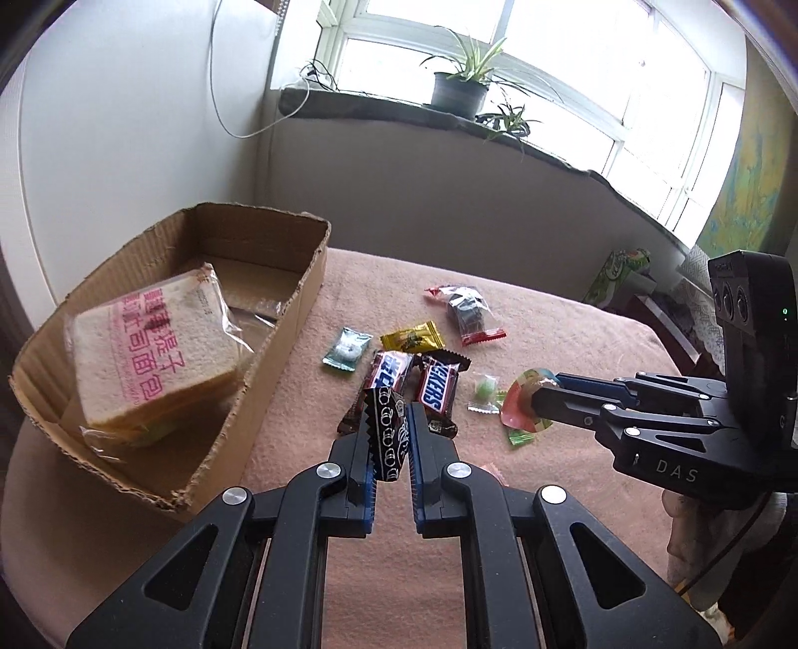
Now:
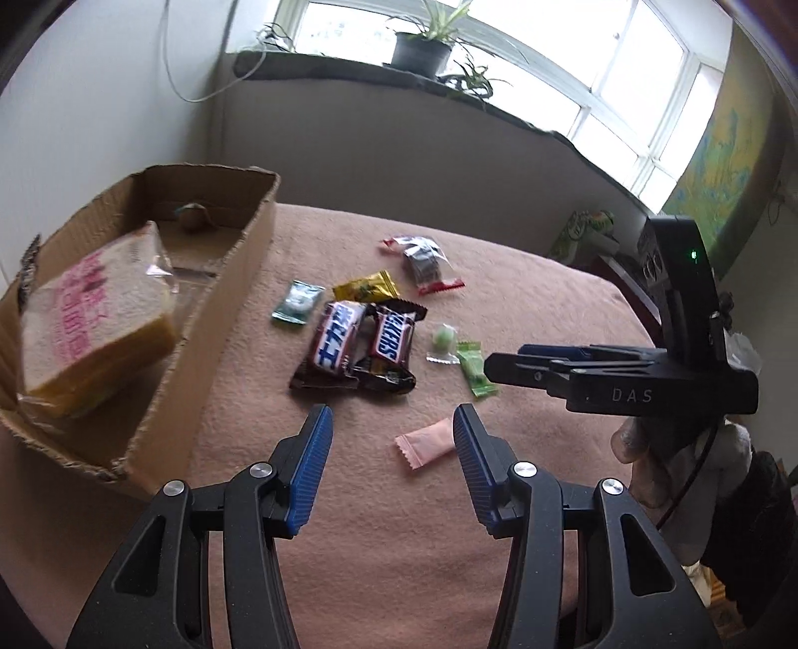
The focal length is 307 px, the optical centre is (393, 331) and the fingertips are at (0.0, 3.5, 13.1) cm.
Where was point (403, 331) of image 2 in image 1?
[447, 382]
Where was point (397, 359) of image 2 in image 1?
[441, 409]
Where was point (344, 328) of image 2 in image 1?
[392, 378]
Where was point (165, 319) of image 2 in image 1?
[236, 370]
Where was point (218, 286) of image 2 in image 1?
[276, 335]
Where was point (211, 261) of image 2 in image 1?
[263, 302]
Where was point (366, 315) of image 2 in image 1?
[413, 365]
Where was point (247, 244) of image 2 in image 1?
[302, 292]
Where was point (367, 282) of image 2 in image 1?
[414, 332]
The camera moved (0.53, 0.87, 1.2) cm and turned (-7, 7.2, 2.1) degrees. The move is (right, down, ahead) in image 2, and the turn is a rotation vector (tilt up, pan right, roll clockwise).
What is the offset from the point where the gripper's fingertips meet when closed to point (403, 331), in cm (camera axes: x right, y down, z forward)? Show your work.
Match in image 1: (447, 382)
Lens distortion: too large to triangulate
Depth ≈ 21.0 cm
Right of the camera = (x - centre x) * depth / focal length = (403 - 393) * 21.0 / 307 = 0.7 cm
Down from the camera = (y - centre y) * depth / focal length = (331 - 331) * 21.0 / 307 = 0.0 cm
Offset = (right, down, depth) - fingertips = (0.7, 0.0, 21.0) - (0.0, 3.5, 13.1) = (0.7, -3.5, 7.9) cm
Is that point where the fingertips would close? no
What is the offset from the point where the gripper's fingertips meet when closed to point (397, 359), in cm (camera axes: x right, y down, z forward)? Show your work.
Match in image 1: (441, 409)
Lens distortion: small
Without the rotation = (441, 409) rotated by (7, -7.2, -2.1) degrees = (403, 368)
Disparity in y = 368 - 359 = 9 px, too small to triangulate
Depth ≈ 19.4 cm
Right of the camera = (x - centre x) * depth / focal length = (397 - 393) * 19.4 / 307 = 0.3 cm
Down from the camera = (y - centre y) * depth / focal length = (359 - 331) * 19.4 / 307 = 1.8 cm
Offset = (right, down, depth) - fingertips = (0.3, 1.8, 19.4) - (0.0, 3.5, 13.1) = (0.3, -1.7, 6.3) cm
Is that point where the fingertips would close? no
